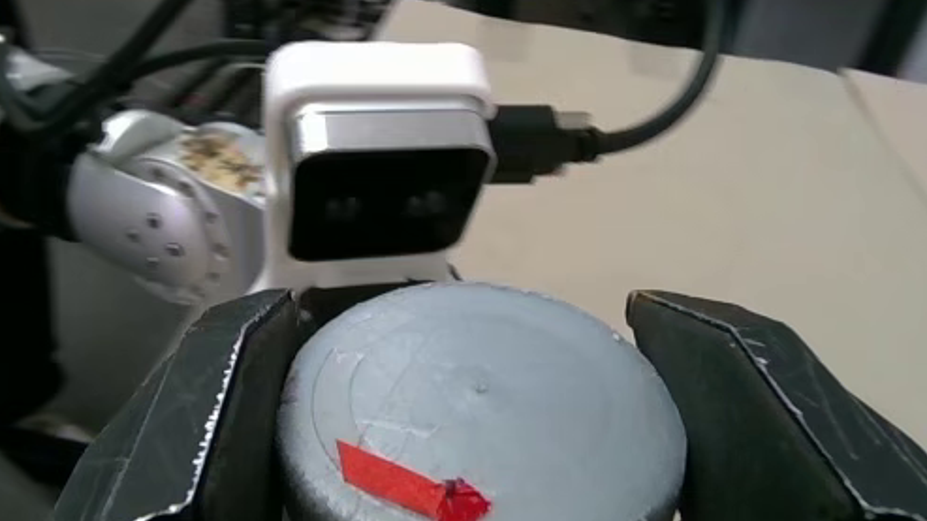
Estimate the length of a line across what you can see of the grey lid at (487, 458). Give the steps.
Physical size ≈ 4.3 cm
Edges: (283, 396), (673, 515)
Apparent size = √((673 − 283)² + (515 − 396)²) = 408 px
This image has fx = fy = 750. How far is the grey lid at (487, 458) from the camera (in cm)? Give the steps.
Distance from the camera = focal length × physical size / apparent size = 750 × 4.3 / 408 = 7.9 cm
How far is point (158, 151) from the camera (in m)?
0.260
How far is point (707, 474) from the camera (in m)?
0.079
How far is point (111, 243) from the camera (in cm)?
26.3
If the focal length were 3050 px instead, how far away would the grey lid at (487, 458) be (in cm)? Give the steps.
Distance from the camera = focal length × physical size / apparent size = 3050 × 4.3 / 408 = 32.1 cm
